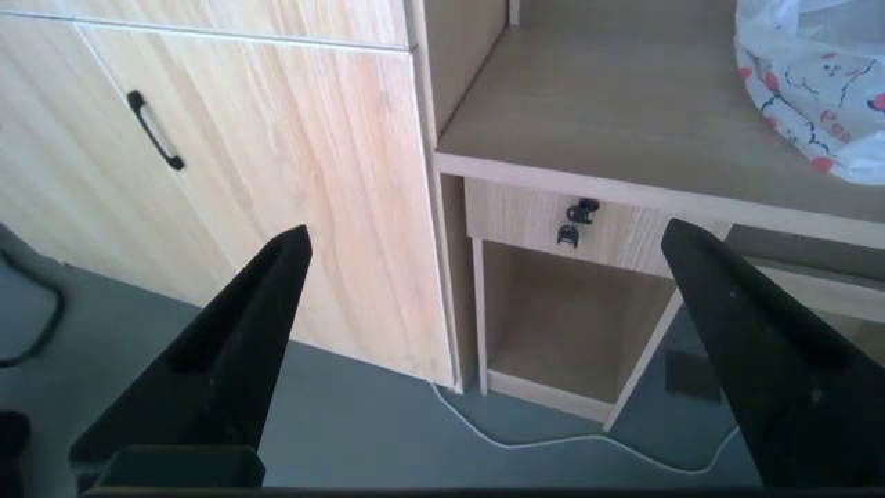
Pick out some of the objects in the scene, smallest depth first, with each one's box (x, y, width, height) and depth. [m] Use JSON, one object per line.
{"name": "white plastic bag", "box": [736, 0, 149, 185], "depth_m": 0.440}
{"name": "light wooden cabinet", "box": [433, 0, 452, 430], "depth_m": 0.513}
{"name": "light wooden cabinet", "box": [80, 26, 372, 357], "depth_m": 0.569}
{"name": "light wooden cabinet", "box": [0, 17, 234, 286], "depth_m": 0.841}
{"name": "black cable", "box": [0, 250, 66, 118], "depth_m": 1.209}

